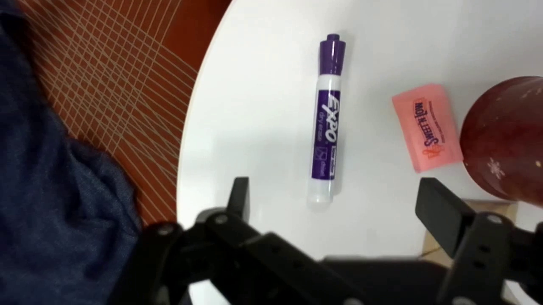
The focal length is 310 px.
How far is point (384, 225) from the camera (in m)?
0.239
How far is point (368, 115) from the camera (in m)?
0.229
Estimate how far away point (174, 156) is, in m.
0.517
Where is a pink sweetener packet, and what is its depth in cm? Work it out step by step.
Pixel: (428, 127)
Endpoints: (416, 87), (442, 166)
Span in pixels = √((442 − 416)² + (166 − 87)²) = 83 px
Real span ≈ 6.0 cm
Depth = focal length × real span / span in pixels = 310 × 6.0 / 83 = 22.4 cm
